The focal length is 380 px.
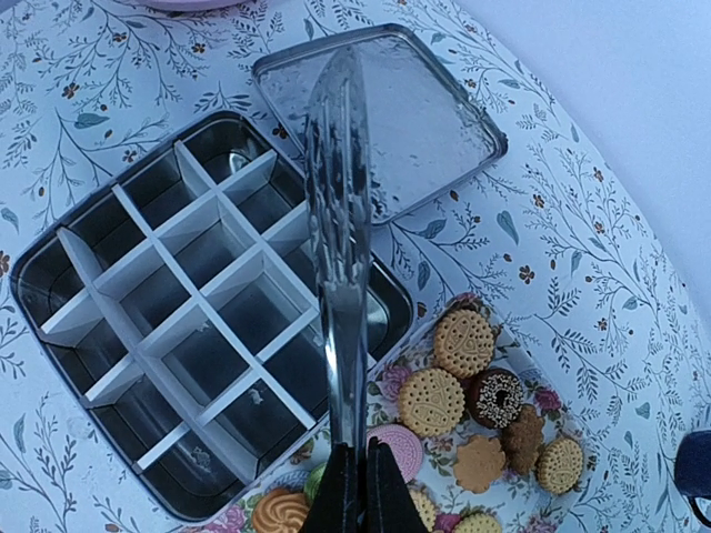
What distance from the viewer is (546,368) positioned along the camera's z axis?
28.3cm

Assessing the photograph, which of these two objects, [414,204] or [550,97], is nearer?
[414,204]

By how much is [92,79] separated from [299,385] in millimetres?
316

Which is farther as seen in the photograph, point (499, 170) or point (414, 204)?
point (499, 170)

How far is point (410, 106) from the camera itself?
32.0cm

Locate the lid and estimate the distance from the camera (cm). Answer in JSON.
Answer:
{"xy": [411, 111], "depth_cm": 31.9}

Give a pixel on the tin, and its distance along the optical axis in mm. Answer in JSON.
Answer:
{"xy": [211, 361], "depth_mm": 221}

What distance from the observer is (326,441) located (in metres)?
0.223

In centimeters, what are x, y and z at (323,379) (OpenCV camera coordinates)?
(-2.1, 7.4, 23.5)

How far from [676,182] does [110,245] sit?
0.574 metres

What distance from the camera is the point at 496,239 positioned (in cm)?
30.6

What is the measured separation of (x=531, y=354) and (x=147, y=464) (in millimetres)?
283

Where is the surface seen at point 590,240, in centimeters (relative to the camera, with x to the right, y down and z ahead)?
(24.1, -2.5, 34.0)

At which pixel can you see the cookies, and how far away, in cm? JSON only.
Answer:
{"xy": [461, 344], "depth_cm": 25.4}

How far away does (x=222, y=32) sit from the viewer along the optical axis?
0.988 feet

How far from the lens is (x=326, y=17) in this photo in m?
0.339

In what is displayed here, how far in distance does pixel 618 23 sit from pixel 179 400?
20.14 inches

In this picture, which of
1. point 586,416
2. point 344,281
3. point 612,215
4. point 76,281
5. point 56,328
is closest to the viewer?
point 344,281

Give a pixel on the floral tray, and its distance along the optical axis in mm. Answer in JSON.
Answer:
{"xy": [391, 381], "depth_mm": 246}

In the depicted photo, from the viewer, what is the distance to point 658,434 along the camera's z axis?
29.9 centimetres

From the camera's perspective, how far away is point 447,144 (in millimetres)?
317
